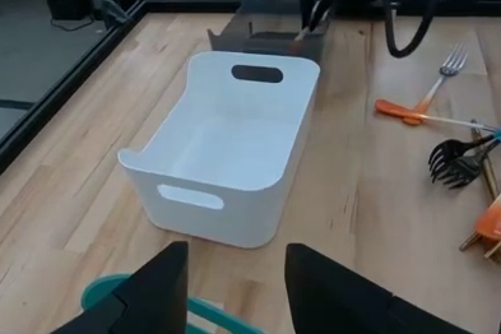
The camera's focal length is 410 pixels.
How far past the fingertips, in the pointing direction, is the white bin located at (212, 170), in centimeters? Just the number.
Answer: 32.0
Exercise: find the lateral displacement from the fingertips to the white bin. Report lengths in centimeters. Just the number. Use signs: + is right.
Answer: -0.4
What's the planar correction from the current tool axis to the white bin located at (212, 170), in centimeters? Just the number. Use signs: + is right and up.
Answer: -0.4, -6.9
